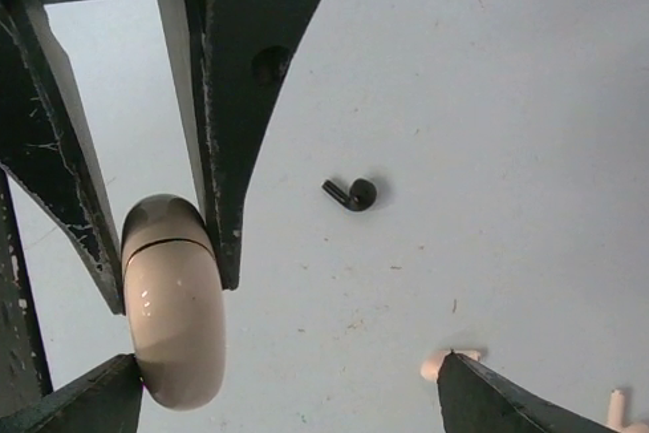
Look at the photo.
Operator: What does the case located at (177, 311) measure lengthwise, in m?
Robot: Around 0.054 m
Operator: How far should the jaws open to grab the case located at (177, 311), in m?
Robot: Around 0.022 m
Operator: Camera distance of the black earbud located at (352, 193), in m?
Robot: Around 0.312 m
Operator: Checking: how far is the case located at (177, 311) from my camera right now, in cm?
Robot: Around 12.7 cm
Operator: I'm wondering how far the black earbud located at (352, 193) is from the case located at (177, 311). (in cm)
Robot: Around 20.3 cm
